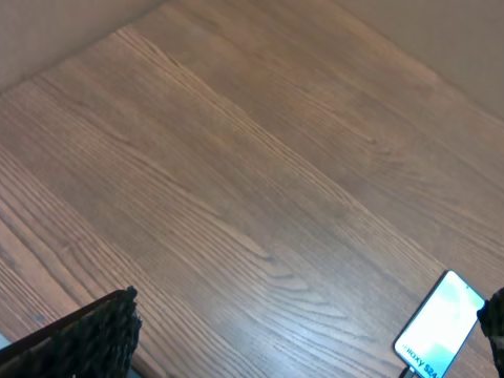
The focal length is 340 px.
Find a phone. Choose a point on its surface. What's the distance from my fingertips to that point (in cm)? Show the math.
Where the fingertips would meet: pixel (297, 310), depth ≈ 9.5 cm
Phone: pixel (434, 335), depth ≈ 48.4 cm
Forward = object depth - fingertip depth = 48.4 - 9.5 = 38.9 cm
Right of the fingertips ≈ 19.0 cm
Down from the fingertips ≈ 17.4 cm
Straight-line distance = √(forward² + right² + down²) = √(38.9² + 19.0² + 17.4²) = 46.7 cm
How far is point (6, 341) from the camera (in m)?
0.38
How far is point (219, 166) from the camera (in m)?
0.53
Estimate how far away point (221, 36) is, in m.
0.64
